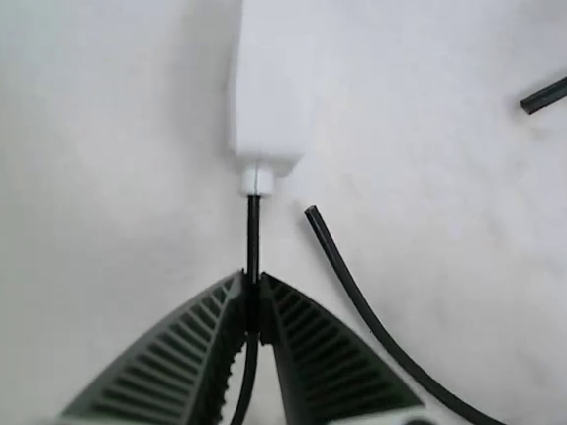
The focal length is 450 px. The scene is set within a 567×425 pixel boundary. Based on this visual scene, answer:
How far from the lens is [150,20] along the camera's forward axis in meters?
0.151

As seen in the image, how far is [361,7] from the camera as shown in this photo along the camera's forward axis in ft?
0.472

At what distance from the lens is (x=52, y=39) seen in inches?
6.09

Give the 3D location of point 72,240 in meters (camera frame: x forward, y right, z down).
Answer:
(0.169, -0.080, 0.011)

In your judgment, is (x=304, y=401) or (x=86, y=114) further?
(x=86, y=114)

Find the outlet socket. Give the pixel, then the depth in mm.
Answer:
[273, 77], 116 mm

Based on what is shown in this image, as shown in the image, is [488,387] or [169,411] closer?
[169,411]

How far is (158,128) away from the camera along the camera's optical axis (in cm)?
15.8

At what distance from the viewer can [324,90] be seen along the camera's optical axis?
0.150m

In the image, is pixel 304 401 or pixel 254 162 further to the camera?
pixel 254 162

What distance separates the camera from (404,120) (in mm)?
150

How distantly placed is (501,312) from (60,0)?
18.8 centimetres

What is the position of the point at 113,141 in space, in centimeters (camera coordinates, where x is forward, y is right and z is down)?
(16.0, -6.1, -2.5)

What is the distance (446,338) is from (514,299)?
0.027m

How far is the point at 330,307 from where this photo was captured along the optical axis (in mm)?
166

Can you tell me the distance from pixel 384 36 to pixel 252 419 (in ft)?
0.489

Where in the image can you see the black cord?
(254, 233)

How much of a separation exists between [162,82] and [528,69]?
121 millimetres

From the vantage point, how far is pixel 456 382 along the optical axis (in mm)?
168
